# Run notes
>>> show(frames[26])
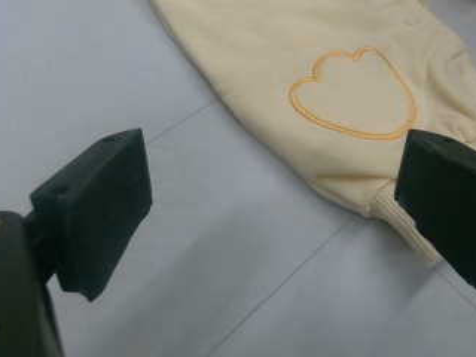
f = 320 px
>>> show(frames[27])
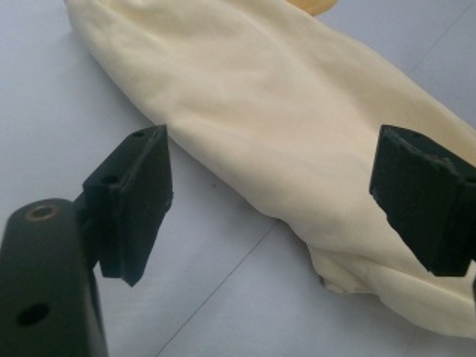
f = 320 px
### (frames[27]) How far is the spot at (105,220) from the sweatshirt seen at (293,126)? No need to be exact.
0.13 m

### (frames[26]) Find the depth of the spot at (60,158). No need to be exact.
0.16 m

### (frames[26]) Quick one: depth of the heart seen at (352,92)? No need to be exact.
0.15 m

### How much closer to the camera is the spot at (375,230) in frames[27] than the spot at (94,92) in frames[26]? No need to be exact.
0.03 m

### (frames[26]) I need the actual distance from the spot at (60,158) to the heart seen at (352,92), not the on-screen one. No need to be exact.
0.14 m

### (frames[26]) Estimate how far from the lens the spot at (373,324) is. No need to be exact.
0.12 m

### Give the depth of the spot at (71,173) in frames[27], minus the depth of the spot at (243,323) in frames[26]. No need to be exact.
0.05 m

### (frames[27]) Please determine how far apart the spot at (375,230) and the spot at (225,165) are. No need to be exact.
0.08 m

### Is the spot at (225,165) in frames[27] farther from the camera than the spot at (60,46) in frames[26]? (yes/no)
no

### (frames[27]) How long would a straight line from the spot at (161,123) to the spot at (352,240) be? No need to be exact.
0.11 m

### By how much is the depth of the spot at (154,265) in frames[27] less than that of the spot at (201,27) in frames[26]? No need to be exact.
0.03 m

